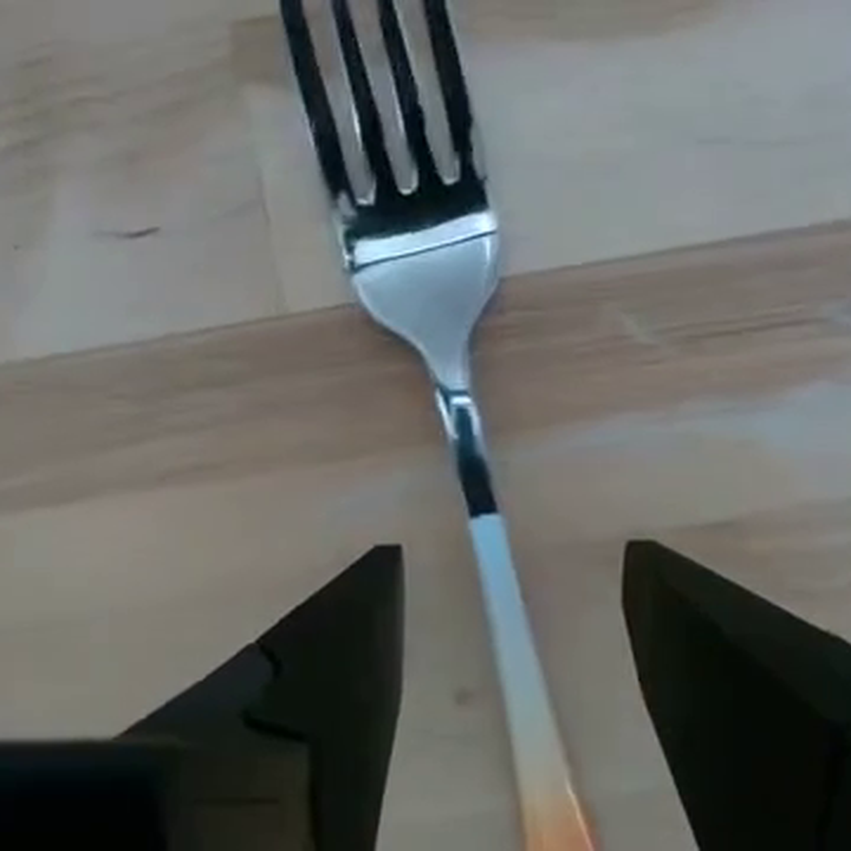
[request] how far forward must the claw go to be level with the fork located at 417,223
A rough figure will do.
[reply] Around 3 cm
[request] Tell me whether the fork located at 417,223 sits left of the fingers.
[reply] Yes
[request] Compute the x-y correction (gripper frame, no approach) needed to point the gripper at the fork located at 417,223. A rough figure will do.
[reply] 1 cm left and 5 cm up
